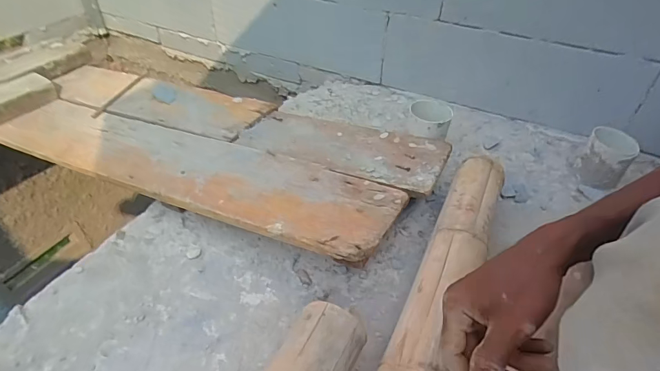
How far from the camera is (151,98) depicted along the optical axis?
992mm

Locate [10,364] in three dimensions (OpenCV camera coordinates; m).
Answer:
(-0.439, 0.245, 0.547)

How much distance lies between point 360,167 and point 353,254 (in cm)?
21.6

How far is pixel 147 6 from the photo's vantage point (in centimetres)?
135.2

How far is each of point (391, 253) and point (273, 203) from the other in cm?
22.3

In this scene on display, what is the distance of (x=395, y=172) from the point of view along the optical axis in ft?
2.392

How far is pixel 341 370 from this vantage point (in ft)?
1.490

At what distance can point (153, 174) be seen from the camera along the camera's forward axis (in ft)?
2.472

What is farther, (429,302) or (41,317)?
(41,317)

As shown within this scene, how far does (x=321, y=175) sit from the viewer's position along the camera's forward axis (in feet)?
2.368

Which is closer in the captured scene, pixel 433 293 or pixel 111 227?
pixel 433 293

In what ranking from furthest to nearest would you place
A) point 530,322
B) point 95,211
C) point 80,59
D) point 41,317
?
1. point 95,211
2. point 80,59
3. point 41,317
4. point 530,322

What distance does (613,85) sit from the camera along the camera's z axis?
2.831 feet

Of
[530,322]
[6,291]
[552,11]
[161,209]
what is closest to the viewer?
[530,322]

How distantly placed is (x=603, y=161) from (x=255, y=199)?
673mm

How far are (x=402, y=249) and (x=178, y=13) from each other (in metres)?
1.106

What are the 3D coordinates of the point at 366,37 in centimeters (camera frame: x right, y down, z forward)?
(10.2, -41.6, 112.0)

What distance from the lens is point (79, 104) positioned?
3.308 feet

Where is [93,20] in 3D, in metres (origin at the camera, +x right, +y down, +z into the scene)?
(-0.877, -0.613, 1.483)

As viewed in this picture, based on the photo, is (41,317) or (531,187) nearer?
(41,317)

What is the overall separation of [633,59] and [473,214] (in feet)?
1.765

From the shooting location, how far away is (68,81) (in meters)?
1.102

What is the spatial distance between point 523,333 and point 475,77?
79.7 cm
